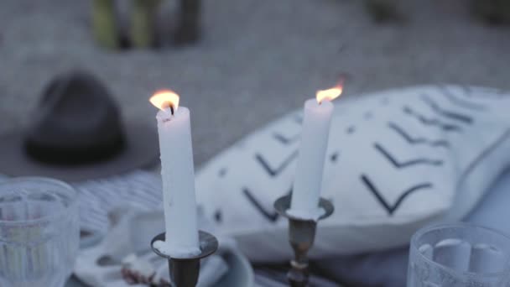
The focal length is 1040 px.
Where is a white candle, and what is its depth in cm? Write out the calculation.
Location: (176, 178)
Endpoints: (169, 92), (183, 257)
Size in pixels = √((183 - 169)² + (257 - 92)²) = 166 px
Physical size ≈ 11.5 cm
Distance from the camera = focal length · physical size / size in pixels = 1040 · 11.5 / 166 = 72.0 cm
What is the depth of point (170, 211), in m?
0.733
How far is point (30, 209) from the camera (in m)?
0.892
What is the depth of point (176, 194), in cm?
72.6
